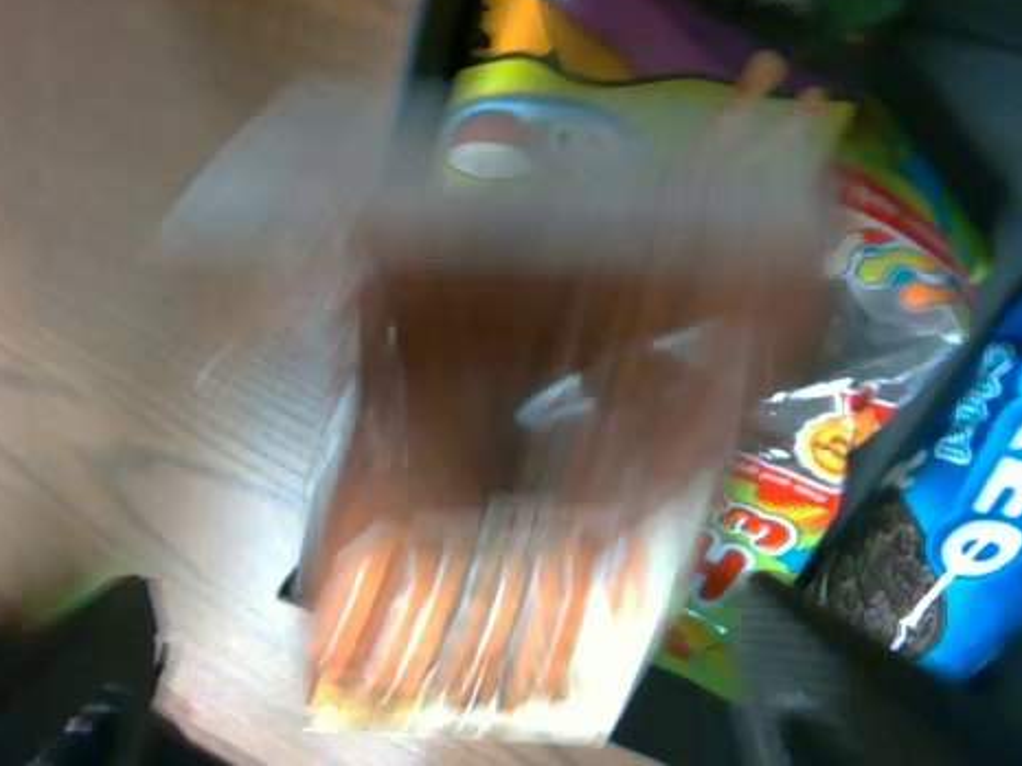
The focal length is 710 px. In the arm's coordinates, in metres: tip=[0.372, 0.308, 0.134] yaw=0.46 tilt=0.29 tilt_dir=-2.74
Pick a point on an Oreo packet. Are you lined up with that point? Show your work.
Oreo packet: pixel (1005, 505)
Going straight down, the gripper lands at: (509, 454)
Offset right in the picture: about 0.111 m
Offset up in the picture: about -0.027 m
Picture right, in the arm's axes = (cos(yaw), sin(yaw)) = (cos(0.46), sin(0.46)) = (0.896, 0.444)
Picture up, in the arm's axes = (-sin(yaw), cos(yaw)) = (-0.444, 0.896)
Move = offset right * picture right + offset up * picture up = 0.111 * (0.896, 0.444) + (-0.027) * (-0.444, 0.896) = (0.111, 0.025) m
Goal = tip + move = (0.372, 0.308) + (0.111, 0.025) = (0.483, 0.333) m
Length of the move = sqrt(0.111^2 + 0.025^2) = 0.114 m
Lined up (within 0.02 m)? 0.114 >= 0.02, so no
